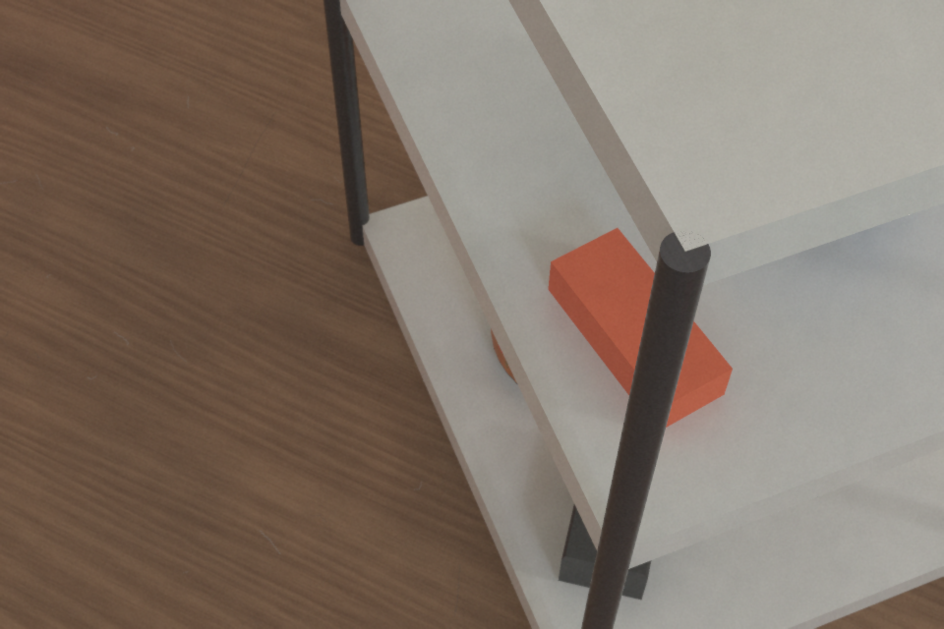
Q: Distance of pixel (313,11) from the lens (mm)? No need to be exact.
A: 699 mm
Q: Measure how far pixel (6,557) and the block seen at (616,314) are from each other. Answer in mm. No need to be exact.
A: 278 mm
Q: Which one is more distant from the lens: the block seen at (616,314) or pixel (937,542)?
A: pixel (937,542)
Q: the depth at pixel (625,614) (mm)? No need to be exact.
A: 520 mm
Q: camera to pixel (649,528) distance pls
Answer in mm. No need to be exact.
A: 384 mm
